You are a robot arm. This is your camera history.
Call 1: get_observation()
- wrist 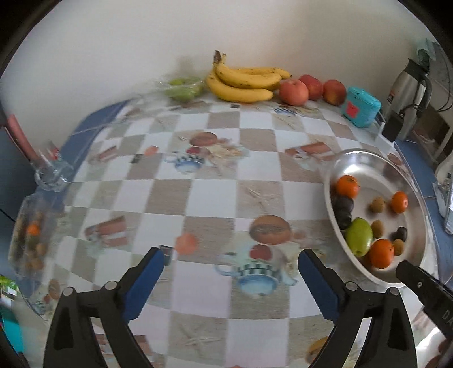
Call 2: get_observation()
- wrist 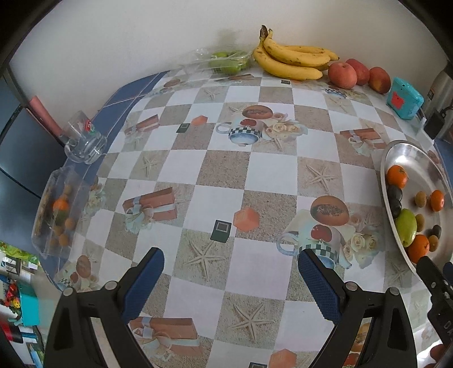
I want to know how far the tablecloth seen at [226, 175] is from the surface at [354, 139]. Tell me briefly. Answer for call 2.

Approximately 8.7 inches.

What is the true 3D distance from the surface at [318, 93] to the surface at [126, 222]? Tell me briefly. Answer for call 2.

Looks like 16.7 inches.

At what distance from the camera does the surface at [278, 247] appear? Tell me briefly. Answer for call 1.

Its depth is about 7.7 inches.

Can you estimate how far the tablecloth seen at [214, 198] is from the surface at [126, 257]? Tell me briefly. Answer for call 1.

It comes to 5.9 inches.

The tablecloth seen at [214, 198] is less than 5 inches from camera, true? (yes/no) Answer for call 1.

no

